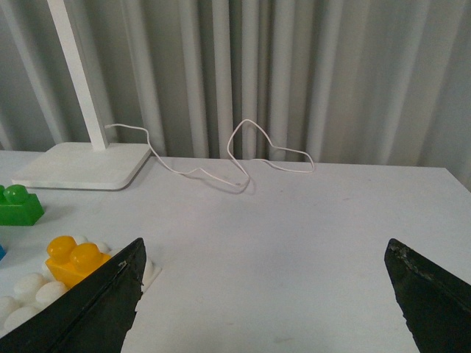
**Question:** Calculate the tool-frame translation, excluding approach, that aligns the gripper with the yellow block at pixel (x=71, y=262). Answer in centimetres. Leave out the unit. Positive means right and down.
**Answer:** -17.0, 14.3

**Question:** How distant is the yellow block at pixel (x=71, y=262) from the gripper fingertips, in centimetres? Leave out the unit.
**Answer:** 25.7

